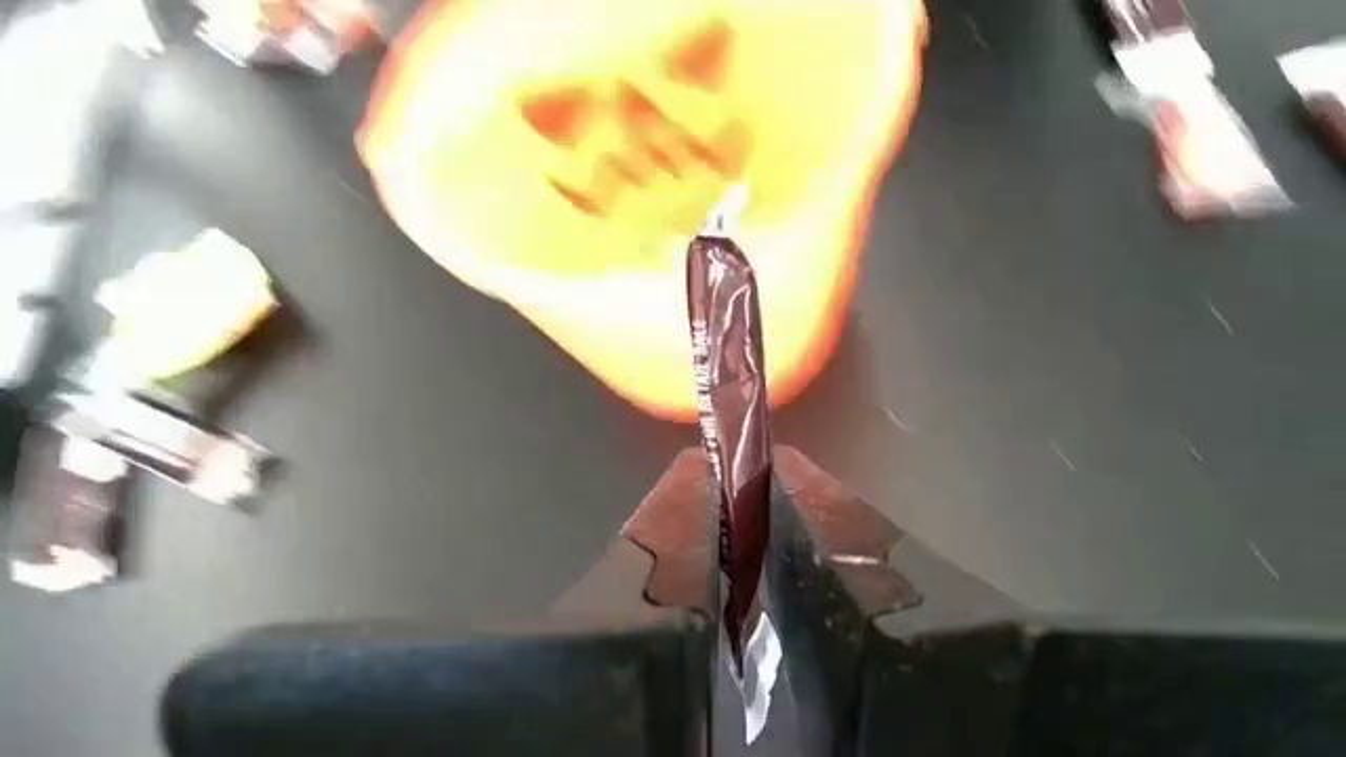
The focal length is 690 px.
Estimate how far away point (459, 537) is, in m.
0.263
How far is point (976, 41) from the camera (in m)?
0.316
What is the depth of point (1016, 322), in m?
0.250
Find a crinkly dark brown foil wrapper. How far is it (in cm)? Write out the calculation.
Pixel: (722, 282)
Endpoints: (716, 236), (752, 605)
Span in pixels = sqrt((752 - 716)**2 + (605 - 236)**2) = 371 px
True span ~ 5.4 cm
Distance from the camera = focal length * true span / span in pixels = 690 * 5.4 / 371 = 10.0 cm
